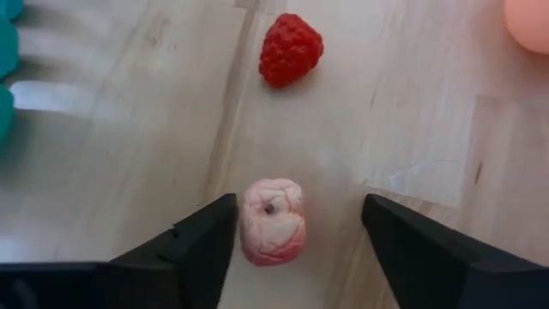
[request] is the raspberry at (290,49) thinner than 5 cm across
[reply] yes
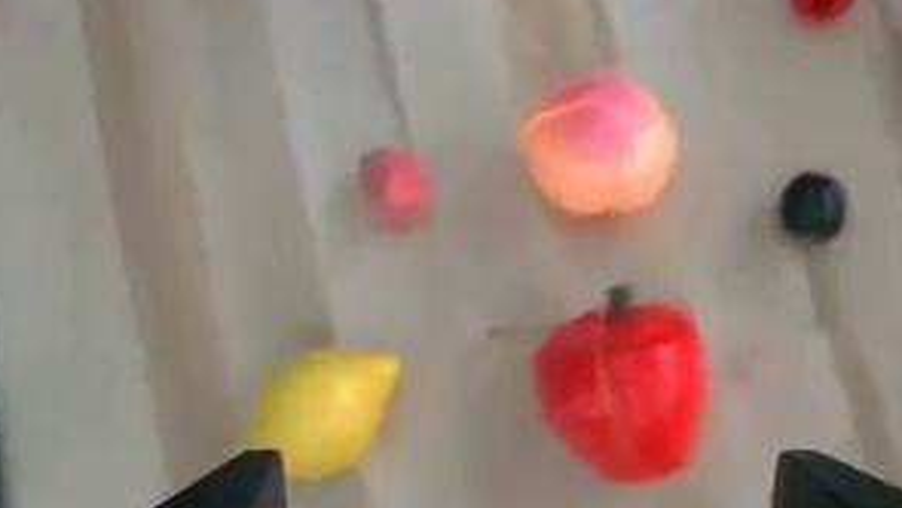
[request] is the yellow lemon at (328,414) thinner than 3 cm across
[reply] no
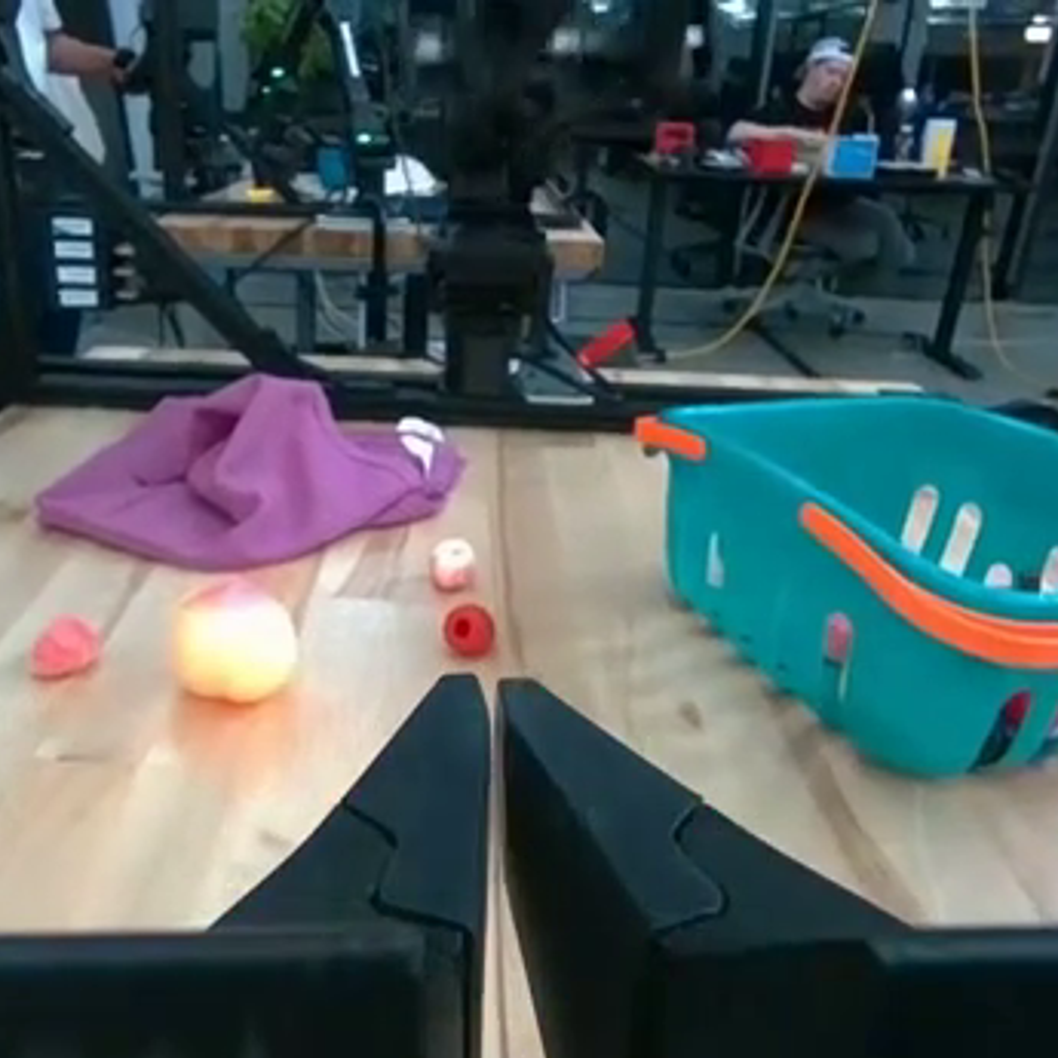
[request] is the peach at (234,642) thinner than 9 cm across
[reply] yes
